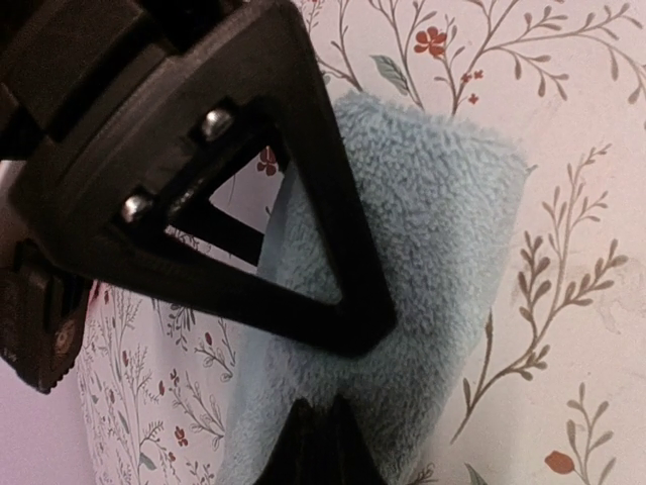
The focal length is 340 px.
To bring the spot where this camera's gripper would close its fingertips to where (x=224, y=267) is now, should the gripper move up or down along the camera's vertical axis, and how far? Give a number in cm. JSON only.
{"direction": "up", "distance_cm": 4.6}

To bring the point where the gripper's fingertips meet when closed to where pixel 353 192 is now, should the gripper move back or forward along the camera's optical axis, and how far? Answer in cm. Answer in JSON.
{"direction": "back", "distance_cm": 2.1}

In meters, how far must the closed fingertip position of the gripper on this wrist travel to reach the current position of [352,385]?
0.025

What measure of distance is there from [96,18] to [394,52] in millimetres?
121

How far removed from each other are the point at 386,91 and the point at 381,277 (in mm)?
87

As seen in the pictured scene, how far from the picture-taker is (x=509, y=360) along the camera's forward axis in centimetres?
9.5

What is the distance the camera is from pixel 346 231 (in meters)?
0.075

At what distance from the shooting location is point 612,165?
0.080 meters

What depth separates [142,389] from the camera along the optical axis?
9.54 inches

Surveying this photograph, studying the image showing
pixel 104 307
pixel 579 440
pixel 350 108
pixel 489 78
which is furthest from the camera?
pixel 104 307

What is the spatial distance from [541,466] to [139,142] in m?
0.142

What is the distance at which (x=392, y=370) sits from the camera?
4.48 inches

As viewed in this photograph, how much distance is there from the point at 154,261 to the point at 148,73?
0.113 feet

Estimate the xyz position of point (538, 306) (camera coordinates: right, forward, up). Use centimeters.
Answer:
(6.8, 9.2, -2.1)

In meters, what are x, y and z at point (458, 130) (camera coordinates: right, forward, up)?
(0.049, 0.112, 0.038)

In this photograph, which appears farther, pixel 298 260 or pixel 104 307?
pixel 104 307

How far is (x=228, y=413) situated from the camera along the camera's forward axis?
0.173 meters

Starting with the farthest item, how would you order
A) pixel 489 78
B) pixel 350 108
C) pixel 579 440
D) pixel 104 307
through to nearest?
pixel 104 307 → pixel 350 108 → pixel 489 78 → pixel 579 440

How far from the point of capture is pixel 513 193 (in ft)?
0.327

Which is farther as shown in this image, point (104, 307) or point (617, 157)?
point (104, 307)

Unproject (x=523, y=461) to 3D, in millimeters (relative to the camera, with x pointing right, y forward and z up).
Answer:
(68, 85, -75)

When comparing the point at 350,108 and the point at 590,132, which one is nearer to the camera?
the point at 590,132

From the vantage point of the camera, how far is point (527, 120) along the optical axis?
0.098 m

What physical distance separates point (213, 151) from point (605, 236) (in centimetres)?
11.0

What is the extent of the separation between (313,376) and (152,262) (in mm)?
85

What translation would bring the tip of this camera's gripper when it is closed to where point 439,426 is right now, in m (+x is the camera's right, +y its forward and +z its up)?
(0.042, 0.012, -0.016)

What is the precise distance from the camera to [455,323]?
0.106 m
